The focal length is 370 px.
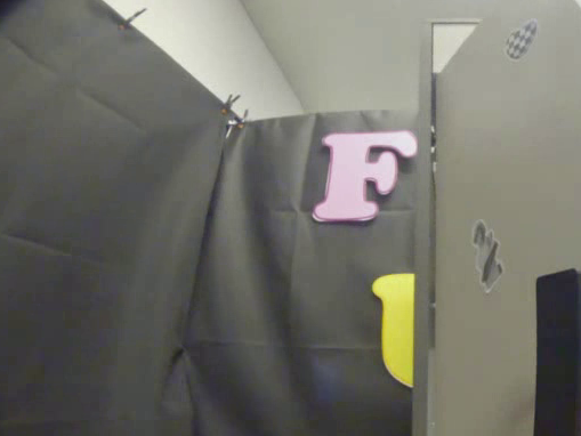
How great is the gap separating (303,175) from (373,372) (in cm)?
77.8

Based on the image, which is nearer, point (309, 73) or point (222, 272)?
point (222, 272)

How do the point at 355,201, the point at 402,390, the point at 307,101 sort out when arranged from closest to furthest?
the point at 402,390, the point at 355,201, the point at 307,101

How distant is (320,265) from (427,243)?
72.8 centimetres

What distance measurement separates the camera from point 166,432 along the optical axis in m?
0.805

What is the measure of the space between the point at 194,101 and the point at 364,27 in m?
1.808

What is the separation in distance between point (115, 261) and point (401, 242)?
827 millimetres

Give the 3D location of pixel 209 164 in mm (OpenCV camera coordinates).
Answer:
(-305, -223, 1315)

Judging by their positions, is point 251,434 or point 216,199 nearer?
point 251,434

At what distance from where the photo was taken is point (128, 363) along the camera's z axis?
79.8 centimetres

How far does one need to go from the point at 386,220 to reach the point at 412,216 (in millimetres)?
85

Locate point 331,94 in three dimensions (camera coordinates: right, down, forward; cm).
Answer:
(29.1, -131.9, 327.2)

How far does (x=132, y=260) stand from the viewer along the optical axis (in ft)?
2.998

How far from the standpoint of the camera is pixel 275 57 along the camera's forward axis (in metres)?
2.887

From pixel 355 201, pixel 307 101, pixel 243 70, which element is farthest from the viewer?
pixel 307 101

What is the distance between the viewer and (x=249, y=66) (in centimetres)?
254.0

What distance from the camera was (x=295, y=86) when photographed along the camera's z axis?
3231 millimetres

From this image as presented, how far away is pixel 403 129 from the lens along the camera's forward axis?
4.213ft

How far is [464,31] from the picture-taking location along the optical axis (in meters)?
0.533

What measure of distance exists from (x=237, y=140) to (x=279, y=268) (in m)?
0.628

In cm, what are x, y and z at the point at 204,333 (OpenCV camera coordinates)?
(-27.6, 36.9, 103.7)

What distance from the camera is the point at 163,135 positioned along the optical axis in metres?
1.091

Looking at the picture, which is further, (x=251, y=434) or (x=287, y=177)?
(x=287, y=177)
